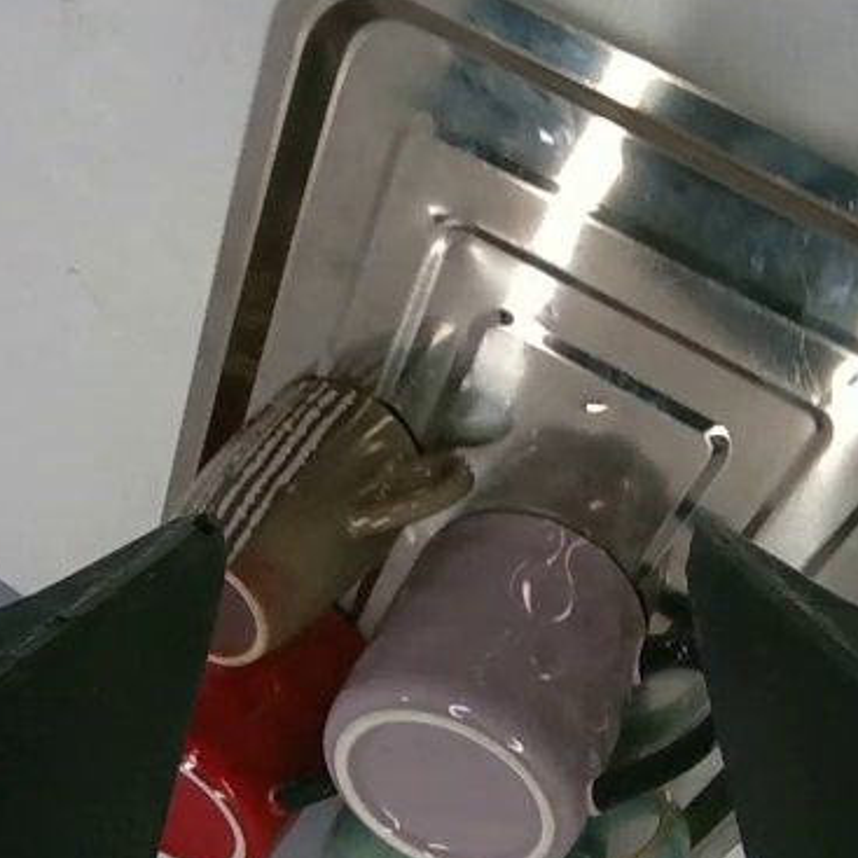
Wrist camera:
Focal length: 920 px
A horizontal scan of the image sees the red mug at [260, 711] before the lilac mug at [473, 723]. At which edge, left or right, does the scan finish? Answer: Right
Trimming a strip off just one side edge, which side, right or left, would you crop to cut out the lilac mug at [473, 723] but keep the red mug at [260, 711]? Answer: Right
